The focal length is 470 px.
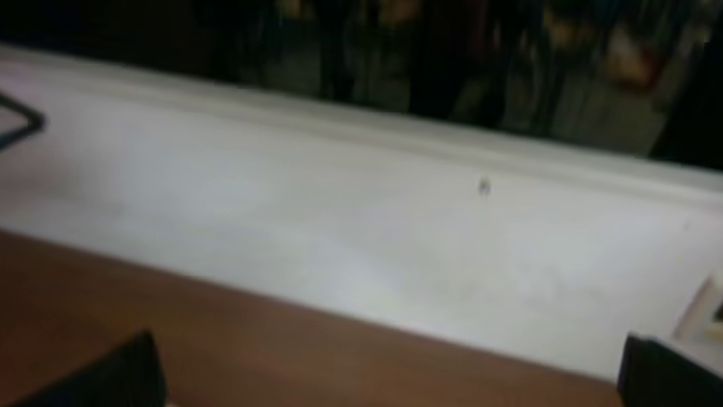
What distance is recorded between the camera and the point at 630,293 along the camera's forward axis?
69.9cm

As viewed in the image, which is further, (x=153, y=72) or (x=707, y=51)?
(x=153, y=72)

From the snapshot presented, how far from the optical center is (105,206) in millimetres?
923

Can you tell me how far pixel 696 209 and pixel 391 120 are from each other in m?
0.438

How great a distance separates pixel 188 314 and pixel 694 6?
90.1 centimetres

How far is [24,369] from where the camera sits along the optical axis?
771 mm

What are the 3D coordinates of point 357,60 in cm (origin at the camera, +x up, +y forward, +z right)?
(20.8, 68.4, -0.4)

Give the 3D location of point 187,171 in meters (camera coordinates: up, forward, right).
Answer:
(0.055, 0.822, -0.292)

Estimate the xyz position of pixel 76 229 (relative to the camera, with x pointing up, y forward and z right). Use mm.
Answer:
(-51, 982, -564)

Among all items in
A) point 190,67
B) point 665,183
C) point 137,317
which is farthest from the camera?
point 137,317

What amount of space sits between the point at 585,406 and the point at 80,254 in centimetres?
98.2

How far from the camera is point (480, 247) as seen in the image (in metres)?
0.732

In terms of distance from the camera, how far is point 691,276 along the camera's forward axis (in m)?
0.655

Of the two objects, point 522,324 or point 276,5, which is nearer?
point 276,5

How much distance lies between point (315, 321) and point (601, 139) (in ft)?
1.875

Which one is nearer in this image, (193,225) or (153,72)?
(153,72)

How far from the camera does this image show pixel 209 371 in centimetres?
78.4

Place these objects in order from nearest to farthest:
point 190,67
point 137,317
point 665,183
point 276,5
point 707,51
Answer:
point 707,51 < point 665,183 < point 276,5 < point 190,67 < point 137,317

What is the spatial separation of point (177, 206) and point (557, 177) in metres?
0.645

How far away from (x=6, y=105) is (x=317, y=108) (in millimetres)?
396

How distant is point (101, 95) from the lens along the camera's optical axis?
78.8cm

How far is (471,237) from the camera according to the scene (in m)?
0.726

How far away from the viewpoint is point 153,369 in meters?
0.095
